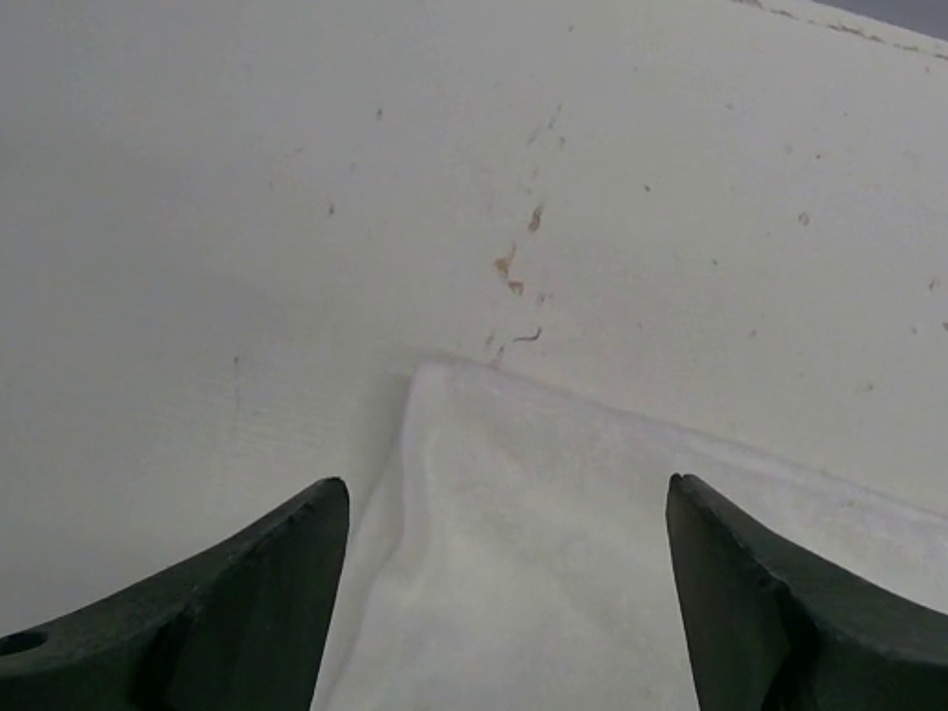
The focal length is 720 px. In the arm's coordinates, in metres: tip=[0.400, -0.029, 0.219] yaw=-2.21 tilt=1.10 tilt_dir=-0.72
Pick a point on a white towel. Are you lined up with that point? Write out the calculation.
White towel: pixel (507, 665)
Spot straight below the gripper: (451, 526)
Gap right in the image ≈ 0.028 m
Gap up in the image ≈ -0.063 m
Image right, in the arm's axes = (cos(yaw), sin(yaw)) = (cos(-2.21), sin(-2.21)) = (-0.597, -0.803)
Image up, in the arm's axes = (-sin(yaw), cos(yaw)) = (0.803, -0.597)
Move = gap right × image right + gap up × image up = 0.028 × (-0.597, -0.803) + (-0.063) × (0.803, -0.597) = (-0.067, 0.015) m
Target = tip + move = (0.400, -0.029) + (-0.067, 0.015) = (0.333, -0.014) m
Length of the move = √((-0.067)² + 0.015²) = 0.069 m
Lined up (within 0.02 m)? 0.069 ≥ 0.02, so no
